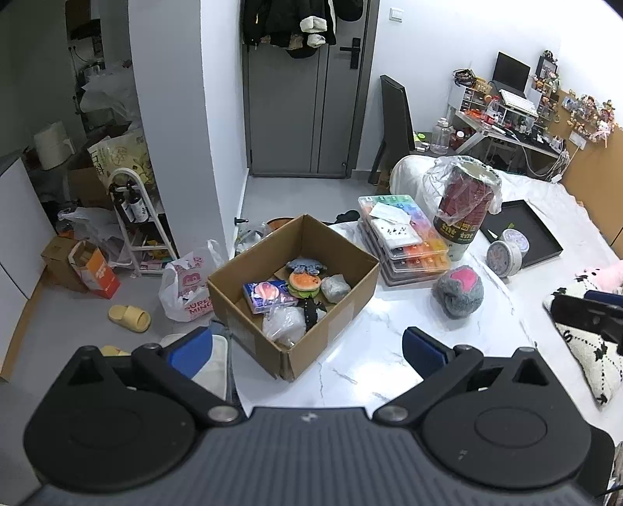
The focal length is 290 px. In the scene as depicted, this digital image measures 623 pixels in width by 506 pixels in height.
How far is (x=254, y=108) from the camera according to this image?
168.3 cm

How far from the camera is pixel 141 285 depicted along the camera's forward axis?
4.283ft

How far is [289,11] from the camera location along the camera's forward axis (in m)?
1.05

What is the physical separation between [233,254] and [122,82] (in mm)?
963

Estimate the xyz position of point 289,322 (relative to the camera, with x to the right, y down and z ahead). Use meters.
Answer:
(-0.025, 0.086, 0.395)

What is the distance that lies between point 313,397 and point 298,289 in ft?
0.53

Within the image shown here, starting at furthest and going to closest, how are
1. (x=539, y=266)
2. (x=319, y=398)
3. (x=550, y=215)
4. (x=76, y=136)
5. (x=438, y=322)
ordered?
(x=76, y=136)
(x=550, y=215)
(x=539, y=266)
(x=438, y=322)
(x=319, y=398)

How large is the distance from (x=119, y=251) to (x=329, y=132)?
4.926 feet

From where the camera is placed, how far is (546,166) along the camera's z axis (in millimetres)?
1574

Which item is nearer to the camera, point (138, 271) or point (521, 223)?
point (521, 223)

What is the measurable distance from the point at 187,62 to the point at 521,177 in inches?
76.92

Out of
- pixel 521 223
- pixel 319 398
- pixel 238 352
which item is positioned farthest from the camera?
pixel 521 223

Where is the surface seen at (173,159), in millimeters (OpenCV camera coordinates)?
(-496, -370, 943)

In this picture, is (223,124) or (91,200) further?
(91,200)

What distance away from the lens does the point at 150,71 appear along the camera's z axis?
2.252 ft

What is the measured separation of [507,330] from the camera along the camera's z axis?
0.45 meters

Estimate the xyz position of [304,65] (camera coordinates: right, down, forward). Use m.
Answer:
(-0.019, -1.189, 1.489)

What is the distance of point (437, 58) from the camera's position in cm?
141.5

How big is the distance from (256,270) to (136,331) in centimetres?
99.4

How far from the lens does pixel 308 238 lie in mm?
503

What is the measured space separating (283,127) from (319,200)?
1.831ft

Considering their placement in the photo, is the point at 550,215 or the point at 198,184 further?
the point at 550,215

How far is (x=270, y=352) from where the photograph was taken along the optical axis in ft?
1.11
